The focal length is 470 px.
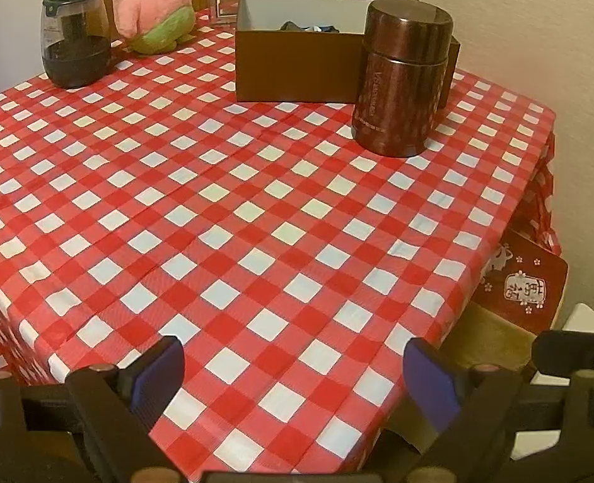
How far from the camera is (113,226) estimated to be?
0.493 metres

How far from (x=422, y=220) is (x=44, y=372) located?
43.6 cm

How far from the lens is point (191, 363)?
0.380m

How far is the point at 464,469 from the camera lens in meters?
0.062

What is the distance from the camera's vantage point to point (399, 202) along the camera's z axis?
1.817 ft

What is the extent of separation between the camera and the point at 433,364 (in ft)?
0.371

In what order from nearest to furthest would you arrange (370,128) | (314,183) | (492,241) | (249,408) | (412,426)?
(249,408)
(492,241)
(314,183)
(370,128)
(412,426)

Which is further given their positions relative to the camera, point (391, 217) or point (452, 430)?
point (391, 217)

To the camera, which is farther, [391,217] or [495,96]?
[495,96]

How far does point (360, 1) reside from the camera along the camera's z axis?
817 millimetres

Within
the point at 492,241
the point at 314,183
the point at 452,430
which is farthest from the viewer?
the point at 314,183

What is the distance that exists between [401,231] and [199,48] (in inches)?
22.50

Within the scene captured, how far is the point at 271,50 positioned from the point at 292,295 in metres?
0.383

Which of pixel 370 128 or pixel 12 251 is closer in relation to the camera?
pixel 12 251

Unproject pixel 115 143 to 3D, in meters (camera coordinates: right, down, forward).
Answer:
(-0.251, -0.134, 0.610)

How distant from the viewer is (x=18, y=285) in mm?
419

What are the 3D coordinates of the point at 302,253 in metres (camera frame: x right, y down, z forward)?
(0.005, 0.012, 0.485)

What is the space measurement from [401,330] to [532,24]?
2.170ft

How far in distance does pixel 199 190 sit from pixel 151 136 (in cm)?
14.8

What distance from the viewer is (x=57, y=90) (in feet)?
2.351

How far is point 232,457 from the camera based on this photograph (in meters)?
0.323

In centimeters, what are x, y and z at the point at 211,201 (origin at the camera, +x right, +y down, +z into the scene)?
(-9.8, -4.6, 53.6)

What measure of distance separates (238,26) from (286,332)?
1.657 ft
